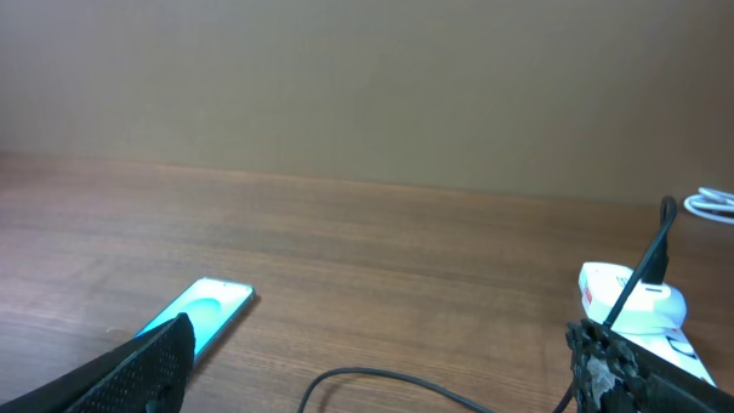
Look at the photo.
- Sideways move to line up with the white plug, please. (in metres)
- 0.207 meters to the right.
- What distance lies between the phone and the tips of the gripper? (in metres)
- Roughly 0.331 meters.
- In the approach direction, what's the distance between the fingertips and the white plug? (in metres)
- Roughly 0.167 meters.
